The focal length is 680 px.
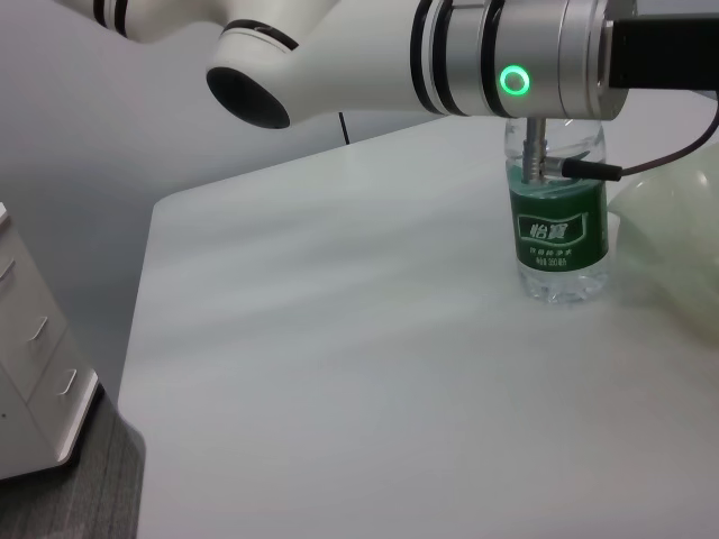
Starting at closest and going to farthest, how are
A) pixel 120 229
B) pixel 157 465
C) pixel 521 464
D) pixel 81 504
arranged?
1. pixel 521 464
2. pixel 157 465
3. pixel 120 229
4. pixel 81 504

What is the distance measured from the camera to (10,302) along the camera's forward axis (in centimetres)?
152.8

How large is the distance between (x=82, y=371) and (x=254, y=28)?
5.163 ft

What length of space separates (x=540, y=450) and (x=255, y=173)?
542 millimetres

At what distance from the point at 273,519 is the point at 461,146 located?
1.615 ft

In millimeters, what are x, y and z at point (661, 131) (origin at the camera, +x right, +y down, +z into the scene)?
(281, -134, 656)

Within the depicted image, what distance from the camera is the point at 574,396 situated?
1.242 feet

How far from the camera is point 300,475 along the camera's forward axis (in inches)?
14.63

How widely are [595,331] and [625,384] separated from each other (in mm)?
50

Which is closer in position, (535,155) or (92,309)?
(535,155)

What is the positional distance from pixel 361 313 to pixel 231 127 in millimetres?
391

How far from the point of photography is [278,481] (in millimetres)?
371

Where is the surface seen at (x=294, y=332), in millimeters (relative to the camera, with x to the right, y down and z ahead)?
(-53, 45, 493)

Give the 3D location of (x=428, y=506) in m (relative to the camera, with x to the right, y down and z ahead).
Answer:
(0.030, 0.116, 0.335)

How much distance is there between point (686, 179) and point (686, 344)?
13.4 cm

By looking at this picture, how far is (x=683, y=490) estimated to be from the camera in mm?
313

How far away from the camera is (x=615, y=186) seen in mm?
581

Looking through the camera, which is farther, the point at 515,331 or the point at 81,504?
the point at 81,504

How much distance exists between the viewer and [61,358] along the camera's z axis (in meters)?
1.676

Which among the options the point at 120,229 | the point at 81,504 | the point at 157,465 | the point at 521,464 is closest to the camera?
the point at 521,464

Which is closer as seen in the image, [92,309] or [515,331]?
[515,331]

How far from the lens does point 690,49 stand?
291mm

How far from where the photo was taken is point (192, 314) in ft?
1.797
